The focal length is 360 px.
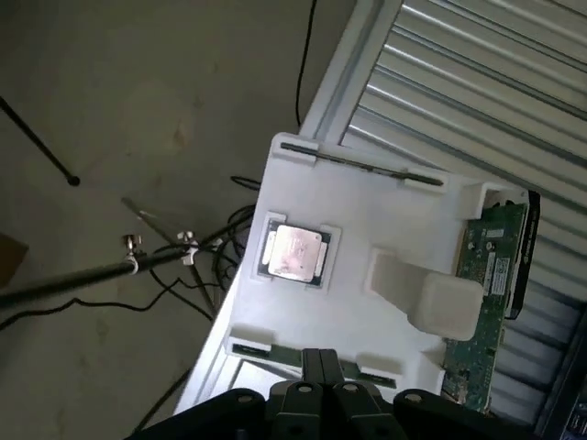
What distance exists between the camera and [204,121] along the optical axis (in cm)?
119.1

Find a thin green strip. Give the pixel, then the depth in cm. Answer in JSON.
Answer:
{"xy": [280, 357], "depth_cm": 29.3}

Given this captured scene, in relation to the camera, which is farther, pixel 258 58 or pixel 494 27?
pixel 258 58

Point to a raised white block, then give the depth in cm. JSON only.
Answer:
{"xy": [430, 298], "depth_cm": 16.8}

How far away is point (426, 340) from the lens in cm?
30.9

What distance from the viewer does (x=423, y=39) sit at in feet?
1.066

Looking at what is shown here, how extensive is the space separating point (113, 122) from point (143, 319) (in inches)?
26.06

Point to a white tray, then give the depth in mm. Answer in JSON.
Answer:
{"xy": [367, 210], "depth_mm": 312}

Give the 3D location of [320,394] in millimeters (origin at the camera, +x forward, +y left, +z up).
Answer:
(107, -8, -51)

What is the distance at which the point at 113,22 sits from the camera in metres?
1.214

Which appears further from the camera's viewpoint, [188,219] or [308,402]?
[188,219]

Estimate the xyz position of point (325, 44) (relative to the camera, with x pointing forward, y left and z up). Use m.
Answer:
(1.196, -0.108, 0.600)

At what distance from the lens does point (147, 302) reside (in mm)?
1173

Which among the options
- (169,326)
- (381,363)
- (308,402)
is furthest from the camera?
(169,326)

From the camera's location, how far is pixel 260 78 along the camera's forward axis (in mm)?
1193

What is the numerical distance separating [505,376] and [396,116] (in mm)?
253

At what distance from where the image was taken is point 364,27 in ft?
1.061

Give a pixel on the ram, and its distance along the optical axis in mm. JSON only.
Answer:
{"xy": [491, 294], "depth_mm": 250}

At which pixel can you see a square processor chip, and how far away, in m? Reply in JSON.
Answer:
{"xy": [293, 252], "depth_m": 0.297}

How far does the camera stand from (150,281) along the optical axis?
1.175 m

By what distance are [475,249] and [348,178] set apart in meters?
0.117

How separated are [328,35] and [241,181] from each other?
569 mm
